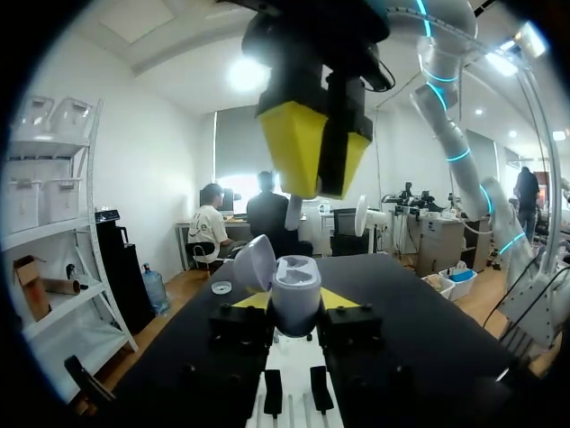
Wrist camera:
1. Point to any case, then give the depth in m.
<295, 289>, 0.08 m
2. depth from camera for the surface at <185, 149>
Somewhere near 2.48 m.
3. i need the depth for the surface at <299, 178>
About 0.08 m from the camera.
